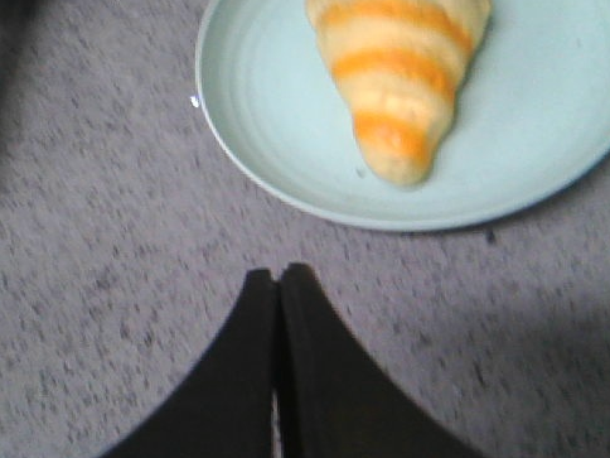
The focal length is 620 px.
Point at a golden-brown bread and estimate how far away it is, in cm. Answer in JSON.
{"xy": [401, 46], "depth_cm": 26.1}
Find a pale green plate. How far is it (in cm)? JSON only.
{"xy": [558, 135], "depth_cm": 26.4}
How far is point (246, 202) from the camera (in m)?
0.285
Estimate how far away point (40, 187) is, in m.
0.313
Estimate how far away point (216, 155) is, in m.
0.302
